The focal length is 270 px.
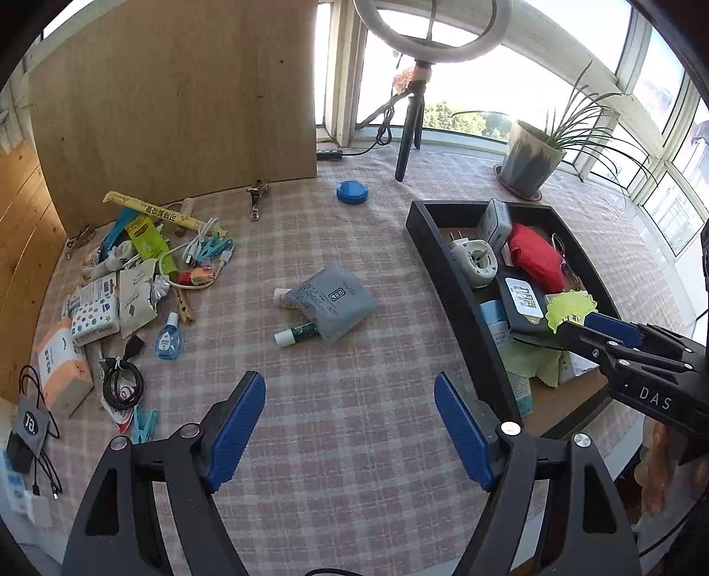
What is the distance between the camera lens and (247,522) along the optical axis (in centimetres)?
17.9

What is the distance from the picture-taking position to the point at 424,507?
20.1 cm

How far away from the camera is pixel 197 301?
29.3 centimetres

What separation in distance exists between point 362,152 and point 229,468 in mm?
497

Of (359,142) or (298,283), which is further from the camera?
(359,142)

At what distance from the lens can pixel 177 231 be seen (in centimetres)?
33.2

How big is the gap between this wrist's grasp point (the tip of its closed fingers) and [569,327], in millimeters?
148

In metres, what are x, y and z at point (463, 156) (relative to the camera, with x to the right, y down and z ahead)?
(0.266, -0.338, 0.535)

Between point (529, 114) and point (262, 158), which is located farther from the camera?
point (529, 114)

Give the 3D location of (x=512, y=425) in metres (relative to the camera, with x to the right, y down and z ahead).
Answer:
(0.053, 0.040, 0.070)

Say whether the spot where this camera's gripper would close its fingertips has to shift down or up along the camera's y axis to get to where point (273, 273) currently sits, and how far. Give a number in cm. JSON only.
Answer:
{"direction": "up", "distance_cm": 6.8}

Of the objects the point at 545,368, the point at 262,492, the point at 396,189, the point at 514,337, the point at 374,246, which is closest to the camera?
the point at 262,492

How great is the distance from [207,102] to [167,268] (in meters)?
0.253

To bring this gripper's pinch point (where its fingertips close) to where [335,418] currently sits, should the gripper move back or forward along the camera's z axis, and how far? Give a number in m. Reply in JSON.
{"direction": "forward", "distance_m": 0.114}

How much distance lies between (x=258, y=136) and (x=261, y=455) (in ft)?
1.390

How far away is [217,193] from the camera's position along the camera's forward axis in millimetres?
394

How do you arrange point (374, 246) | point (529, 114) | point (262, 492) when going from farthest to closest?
point (529, 114), point (374, 246), point (262, 492)

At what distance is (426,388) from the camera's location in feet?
0.871

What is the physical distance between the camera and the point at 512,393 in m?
0.219

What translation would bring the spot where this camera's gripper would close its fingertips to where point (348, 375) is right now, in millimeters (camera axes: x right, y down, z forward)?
(-2, 41, 138)

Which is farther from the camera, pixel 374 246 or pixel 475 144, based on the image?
pixel 475 144

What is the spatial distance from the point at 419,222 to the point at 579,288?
1.070 ft

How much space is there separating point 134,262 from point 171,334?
14.9cm

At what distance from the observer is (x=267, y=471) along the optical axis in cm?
21.1

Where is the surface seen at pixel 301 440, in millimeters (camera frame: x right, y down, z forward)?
(-46, 132, 230)

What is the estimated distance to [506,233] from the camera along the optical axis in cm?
31.5

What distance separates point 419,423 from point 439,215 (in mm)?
280
